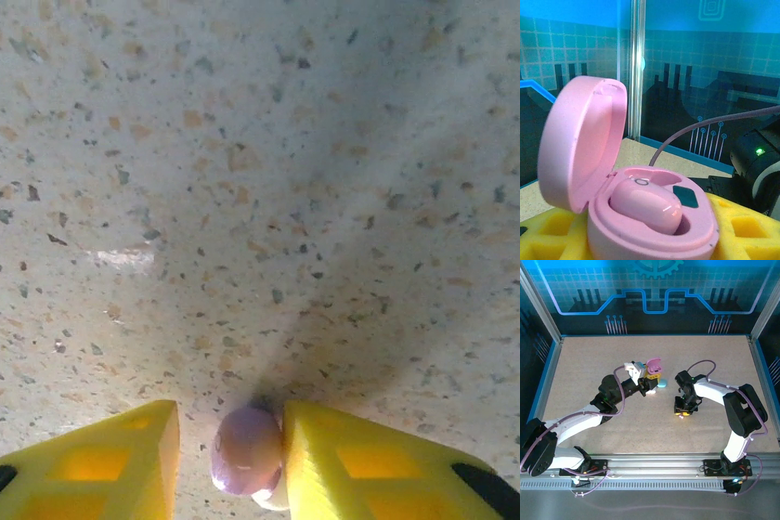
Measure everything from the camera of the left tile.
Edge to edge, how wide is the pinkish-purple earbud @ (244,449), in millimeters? around 16 millimeters
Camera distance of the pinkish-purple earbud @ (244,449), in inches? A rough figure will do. around 3 inches
